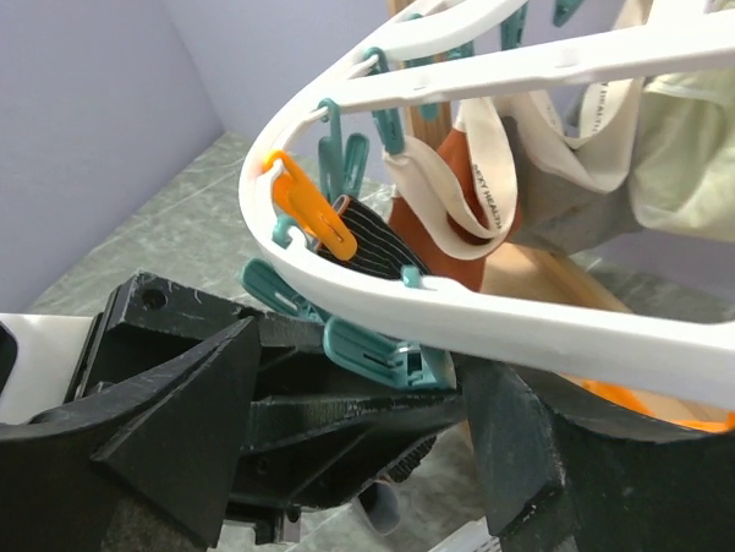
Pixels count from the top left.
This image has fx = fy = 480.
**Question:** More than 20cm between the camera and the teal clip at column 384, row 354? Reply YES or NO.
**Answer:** NO.

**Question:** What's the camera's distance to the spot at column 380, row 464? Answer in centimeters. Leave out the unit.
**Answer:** 18.3

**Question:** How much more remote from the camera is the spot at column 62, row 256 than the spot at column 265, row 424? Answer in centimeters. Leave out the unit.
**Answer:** 70.7

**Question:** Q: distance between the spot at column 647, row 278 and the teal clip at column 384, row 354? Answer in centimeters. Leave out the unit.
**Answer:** 58.5

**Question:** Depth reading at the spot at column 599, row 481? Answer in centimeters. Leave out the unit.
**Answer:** 5.6

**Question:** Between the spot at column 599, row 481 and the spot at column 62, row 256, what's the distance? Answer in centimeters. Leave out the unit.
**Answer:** 99.3

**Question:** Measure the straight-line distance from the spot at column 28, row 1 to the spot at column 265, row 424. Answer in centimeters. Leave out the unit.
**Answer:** 83.6

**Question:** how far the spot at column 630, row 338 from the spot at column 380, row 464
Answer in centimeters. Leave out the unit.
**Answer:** 11.8

